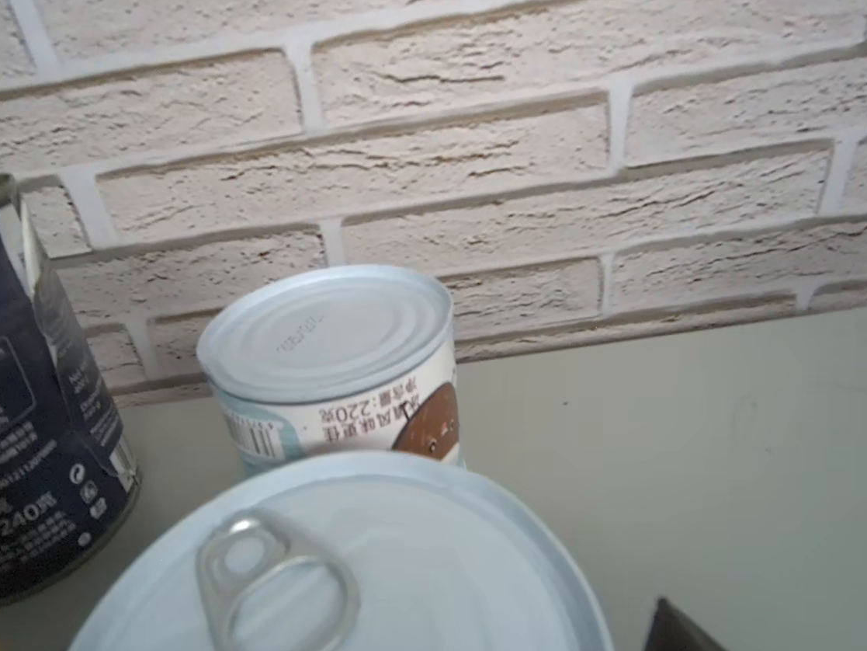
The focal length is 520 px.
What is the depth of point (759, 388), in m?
0.198
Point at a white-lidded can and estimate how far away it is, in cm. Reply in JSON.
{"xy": [329, 342], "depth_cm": 14.8}
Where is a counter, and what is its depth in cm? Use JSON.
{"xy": [789, 464], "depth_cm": 16.7}
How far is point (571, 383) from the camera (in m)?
0.216
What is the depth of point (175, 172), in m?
0.315
